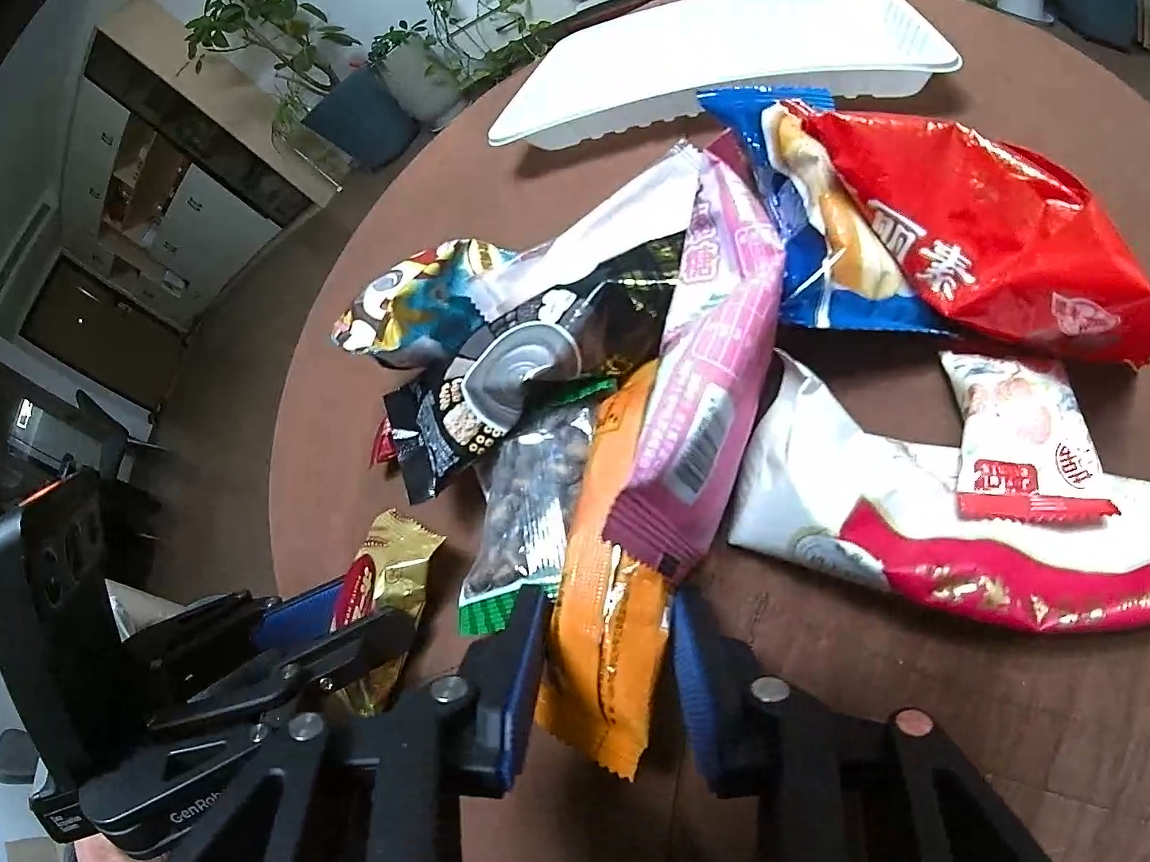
If this photo were mirrored horizontally, which would appear on the right, the orange packet near (606, 642) or the blue bread packet near (845, 280)? Answer: the orange packet
If I flick the red bag near (946, 197) sideways toward whichever left-or-right border of the image is closest, does it go right or left? Answer: right
To push the orange packet near (606, 642) toward the blue bread packet near (845, 280), which side of the orange packet near (606, 642) does my hand go on, right or left, from the camera's view? Answer: left
Would a person facing the camera need to reach to their left to get the red bag near (946, 197)? Answer: yes
